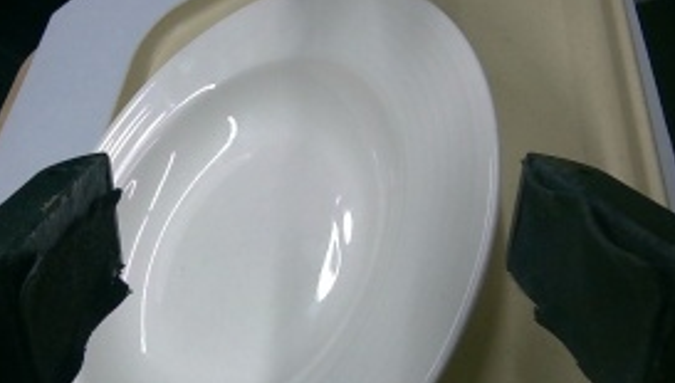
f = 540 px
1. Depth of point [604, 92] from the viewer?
About 16.4 centimeters
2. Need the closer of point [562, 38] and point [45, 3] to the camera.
Point [562, 38]
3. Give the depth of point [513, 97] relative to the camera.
About 18.2 centimeters
